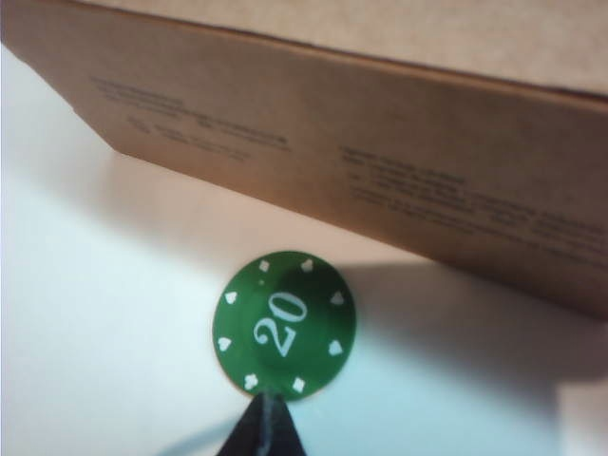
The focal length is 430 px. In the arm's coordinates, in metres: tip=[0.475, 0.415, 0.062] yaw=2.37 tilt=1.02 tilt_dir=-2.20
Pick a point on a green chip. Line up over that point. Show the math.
Green chip: pixel (283, 324)
Spot straight below the gripper: (284, 399)
Offset right in the image ≈ -0.001 m
Offset up in the image ≈ 0.018 m
Image right, in the arm's axes = (cos(yaw), sin(yaw)) = (cos(2.37), sin(2.37)) = (-0.717, 0.697)
Image up, in the arm's axes = (-sin(yaw), cos(yaw)) = (-0.697, -0.717)
Move = offset right × image right + offset up × image up = -0.001 × (-0.717, 0.697) + 0.018 × (-0.697, -0.717) = (-0.012, -0.014) m
New position = tip + move = (0.475, 0.415) + (-0.012, -0.014) = (0.463, 0.401) m
Length of the move = √((-0.012)² + (-0.014)²) = 0.018 m
Lined up to begin with (within 0.02 m)? 0.018 < 0.02, so yes
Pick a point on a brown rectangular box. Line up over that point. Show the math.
Brown rectangular box: pixel (381, 143)
Spot straight below the gripper: (284, 399)
Offset right in the image ≈ 0.030 m
Offset up in the image ≈ 0.037 m
Image right, in the arm's axes = (cos(yaw), sin(yaw)) = (cos(2.37), sin(2.37)) = (-0.717, 0.697)
Image up, in the arm's axes = (-sin(yaw), cos(yaw)) = (-0.697, -0.717)
Move = offset right × image right + offset up × image up = 0.030 × (-0.717, 0.697) + 0.037 × (-0.697, -0.717) = (-0.047, -0.006) m
New position = tip + move = (0.475, 0.415) + (-0.047, -0.006) = (0.428, 0.409) m
Length of the move = √((-0.047)² + (-0.006)²) = 0.047 m
Lined up to begin with (within 0.02 m)? 0.047 ≥ 0.02, so no
